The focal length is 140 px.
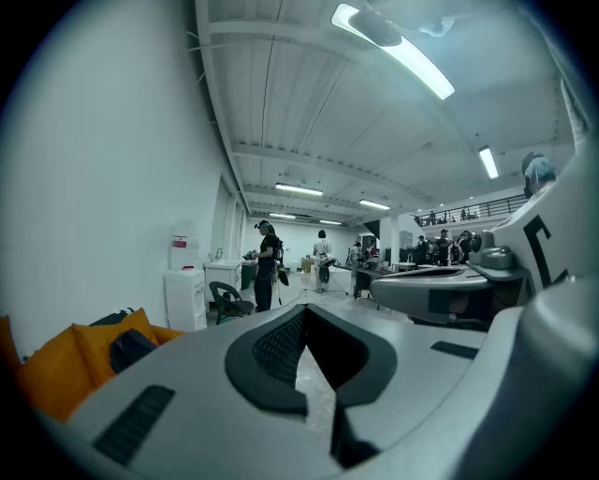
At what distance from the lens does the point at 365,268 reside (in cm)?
316.8

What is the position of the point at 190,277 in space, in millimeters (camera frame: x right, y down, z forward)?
(-992, 358, 1026)

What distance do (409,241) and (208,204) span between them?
6.50 m

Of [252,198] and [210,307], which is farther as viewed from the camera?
[252,198]

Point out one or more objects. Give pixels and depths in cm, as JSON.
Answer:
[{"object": "white cabinet", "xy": [184, 298], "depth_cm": 99.1}]

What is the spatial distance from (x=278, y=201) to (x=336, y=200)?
2.09m

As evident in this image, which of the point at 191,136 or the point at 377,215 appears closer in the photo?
the point at 191,136

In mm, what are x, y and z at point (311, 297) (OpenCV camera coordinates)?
(196, 1492, 3325)

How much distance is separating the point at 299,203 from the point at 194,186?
387.1cm

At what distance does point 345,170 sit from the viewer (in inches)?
118.40

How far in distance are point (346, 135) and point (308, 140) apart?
680mm

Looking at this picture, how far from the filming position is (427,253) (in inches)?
166.93

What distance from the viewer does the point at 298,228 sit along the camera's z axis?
209.75 inches

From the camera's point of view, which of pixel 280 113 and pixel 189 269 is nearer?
pixel 189 269

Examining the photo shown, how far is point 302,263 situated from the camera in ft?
16.79

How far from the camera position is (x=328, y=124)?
6.145 ft

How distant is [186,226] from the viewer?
43.78 inches

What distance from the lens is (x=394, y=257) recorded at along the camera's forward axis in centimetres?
496.1
